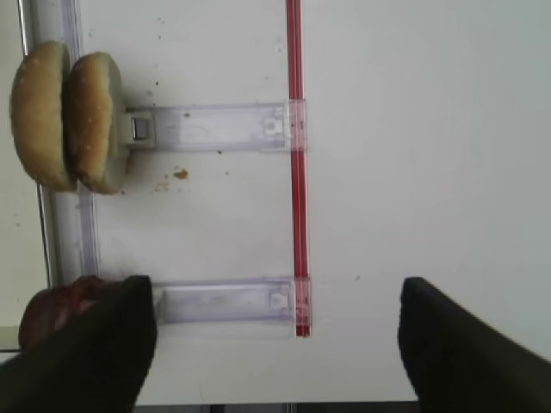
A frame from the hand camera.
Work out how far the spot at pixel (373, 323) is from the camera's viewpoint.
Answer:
about 33.4 centimeters
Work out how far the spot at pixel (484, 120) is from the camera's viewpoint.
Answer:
about 31.4 centimeters
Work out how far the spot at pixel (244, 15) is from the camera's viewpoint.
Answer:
about 30.8 centimeters
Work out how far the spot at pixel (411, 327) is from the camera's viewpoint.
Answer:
about 10.9 centimeters
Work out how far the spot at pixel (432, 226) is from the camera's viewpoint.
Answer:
about 32.4 centimeters
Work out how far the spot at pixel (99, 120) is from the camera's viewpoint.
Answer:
about 23.6 centimeters
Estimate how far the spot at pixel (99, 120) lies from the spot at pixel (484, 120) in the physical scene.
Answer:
about 26.5 centimeters
